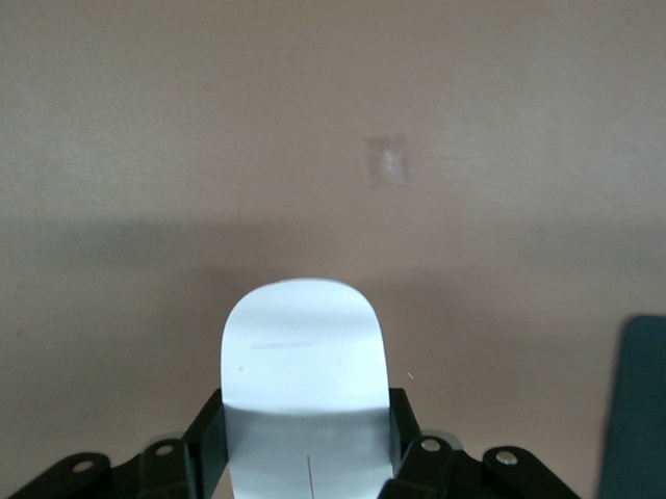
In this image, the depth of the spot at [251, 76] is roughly 22.9 centimetres.
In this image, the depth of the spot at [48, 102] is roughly 23.1 centimetres.
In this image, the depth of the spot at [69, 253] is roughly 24.5 centimetres.
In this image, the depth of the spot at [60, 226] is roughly 24.3 centimetres.
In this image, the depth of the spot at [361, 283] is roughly 24.7 centimetres.
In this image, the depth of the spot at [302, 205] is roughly 24.0 centimetres.
